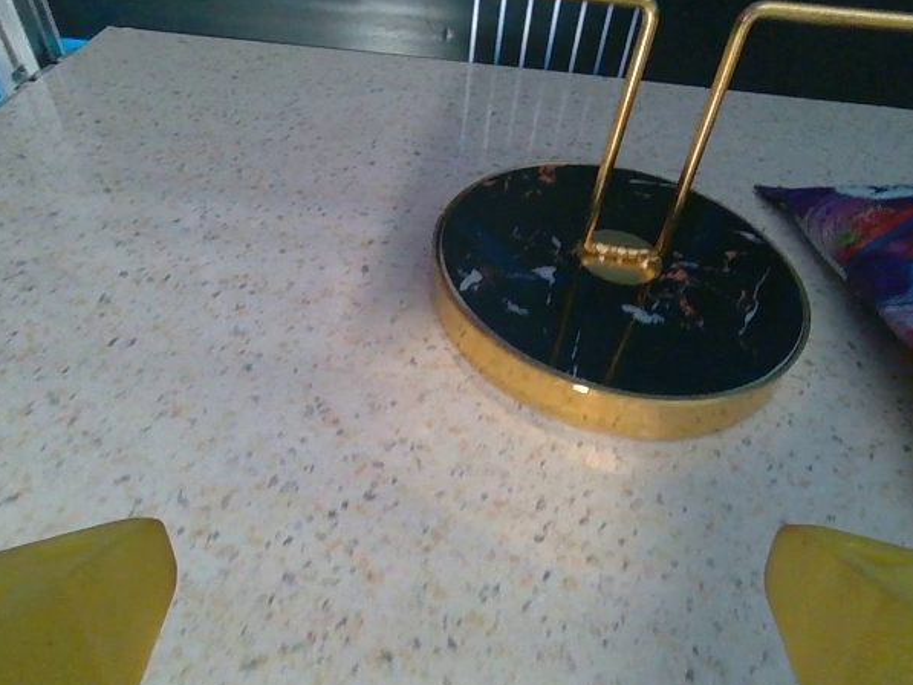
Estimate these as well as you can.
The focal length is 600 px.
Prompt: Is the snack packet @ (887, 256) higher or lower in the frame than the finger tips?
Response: In the frame, the snack packet @ (887, 256) appears higher than the finger tips.

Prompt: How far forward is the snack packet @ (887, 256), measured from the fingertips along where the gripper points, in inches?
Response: Looking down the gripper's axis, the fingertips are behind the snack packet @ (887, 256) by 6.9 inches.

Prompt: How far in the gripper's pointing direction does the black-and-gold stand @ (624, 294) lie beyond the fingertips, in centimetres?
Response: To be level with the black-and-gold stand @ (624, 294), the gripper must still advance 14.8 centimetres.

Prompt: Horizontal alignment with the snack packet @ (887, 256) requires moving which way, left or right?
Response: In the photo, the snack packet @ (887, 256) is found to the right of the gripper.

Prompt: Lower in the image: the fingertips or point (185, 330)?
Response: The fingertips are lower in the image.

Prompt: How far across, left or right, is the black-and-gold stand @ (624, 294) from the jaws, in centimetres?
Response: The horizontal offset in the image from the tool tip to the black-and-gold stand @ (624, 294) is 6.1 centimetres right.

